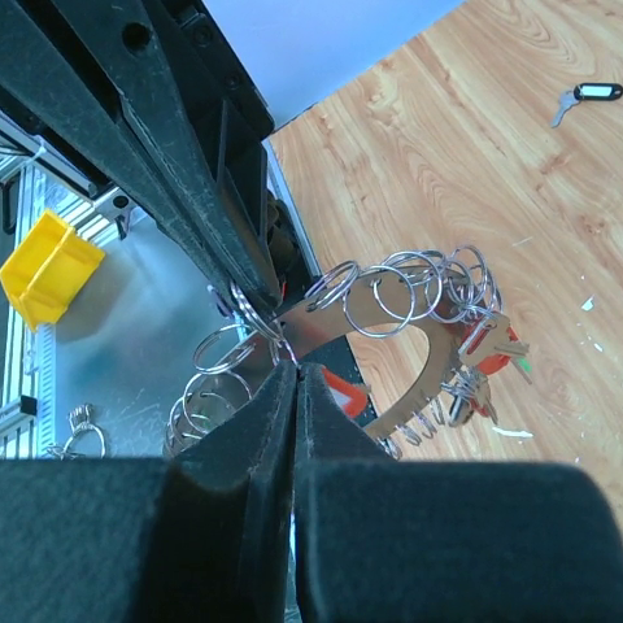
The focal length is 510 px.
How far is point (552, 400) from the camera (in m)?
0.44
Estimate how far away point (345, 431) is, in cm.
9.2
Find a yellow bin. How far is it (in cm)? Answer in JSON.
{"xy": [52, 265], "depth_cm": 79.1}
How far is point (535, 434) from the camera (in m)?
0.44
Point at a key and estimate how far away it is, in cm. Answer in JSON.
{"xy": [567, 100], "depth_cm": 55.9}
